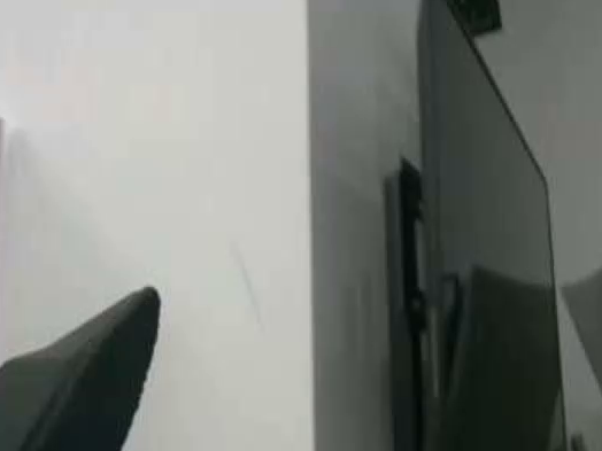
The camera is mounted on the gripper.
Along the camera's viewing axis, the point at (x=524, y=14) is 303.8 cm out.
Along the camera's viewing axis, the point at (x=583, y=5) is 286.2 cm out.
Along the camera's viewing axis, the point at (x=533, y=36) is 299.5 cm out.
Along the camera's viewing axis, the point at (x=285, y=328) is 86.8 cm out.
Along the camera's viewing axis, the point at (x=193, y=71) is 105.2 cm out.
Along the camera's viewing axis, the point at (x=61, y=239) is 119.9 cm out.
